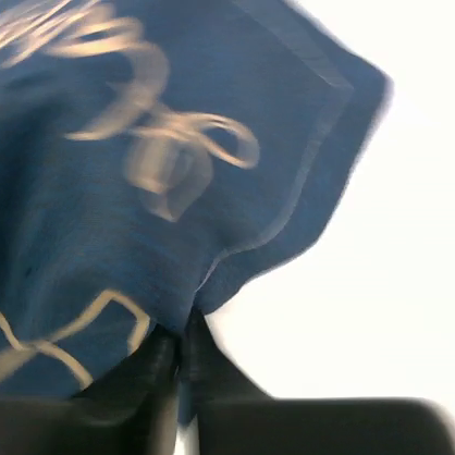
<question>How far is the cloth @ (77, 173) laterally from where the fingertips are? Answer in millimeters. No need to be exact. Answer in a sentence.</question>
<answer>That's 41 mm to the left.</answer>
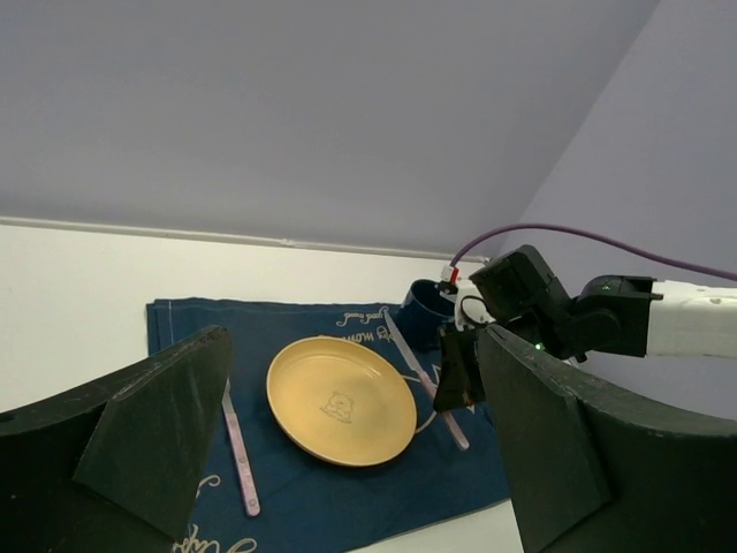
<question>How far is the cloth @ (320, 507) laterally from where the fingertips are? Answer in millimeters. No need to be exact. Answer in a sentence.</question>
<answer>That's 47 mm to the left.</answer>
